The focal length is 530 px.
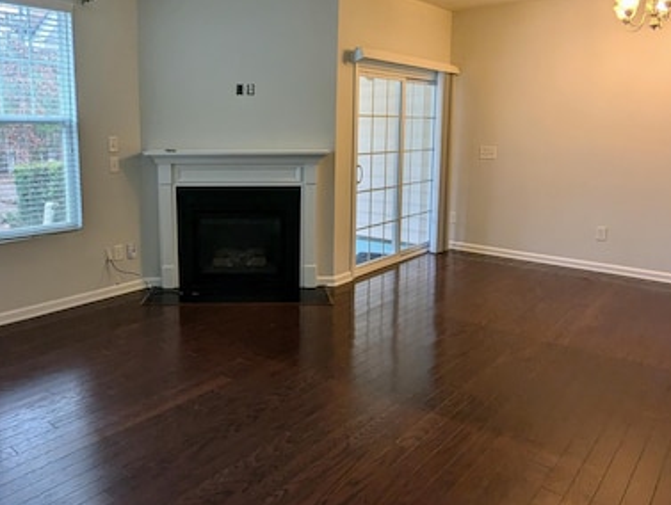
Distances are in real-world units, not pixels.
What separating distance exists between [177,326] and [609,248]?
164 inches

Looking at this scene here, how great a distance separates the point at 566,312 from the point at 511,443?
2082 millimetres

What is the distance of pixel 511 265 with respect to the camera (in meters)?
5.71

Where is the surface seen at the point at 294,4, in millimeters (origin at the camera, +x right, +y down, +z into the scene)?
(-348, -2095, 4244)

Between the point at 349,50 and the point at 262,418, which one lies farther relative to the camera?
the point at 349,50

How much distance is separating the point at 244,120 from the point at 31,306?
2.24m

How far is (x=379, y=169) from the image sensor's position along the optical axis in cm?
534

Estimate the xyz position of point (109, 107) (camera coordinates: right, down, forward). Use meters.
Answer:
(-1.82, -1.17, 3.97)

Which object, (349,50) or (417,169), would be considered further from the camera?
(417,169)

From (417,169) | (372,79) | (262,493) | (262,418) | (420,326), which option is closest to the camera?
(262,493)

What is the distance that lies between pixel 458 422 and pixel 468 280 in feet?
8.50

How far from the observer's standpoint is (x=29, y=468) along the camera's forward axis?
2148 millimetres

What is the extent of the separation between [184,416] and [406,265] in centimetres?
342

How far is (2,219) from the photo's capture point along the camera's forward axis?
347cm

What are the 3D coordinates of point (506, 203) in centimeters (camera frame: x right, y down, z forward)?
(181, -56, 594)

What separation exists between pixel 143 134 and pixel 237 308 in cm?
167

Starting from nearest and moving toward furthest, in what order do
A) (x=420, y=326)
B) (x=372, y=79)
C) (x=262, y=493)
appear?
(x=262, y=493) < (x=420, y=326) < (x=372, y=79)

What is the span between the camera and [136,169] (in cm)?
427

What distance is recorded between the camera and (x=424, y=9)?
5.38 metres

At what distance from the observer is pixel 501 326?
4006mm

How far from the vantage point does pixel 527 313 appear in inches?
169

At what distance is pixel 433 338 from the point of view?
3.72 m

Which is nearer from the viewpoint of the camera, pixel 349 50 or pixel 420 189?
pixel 349 50
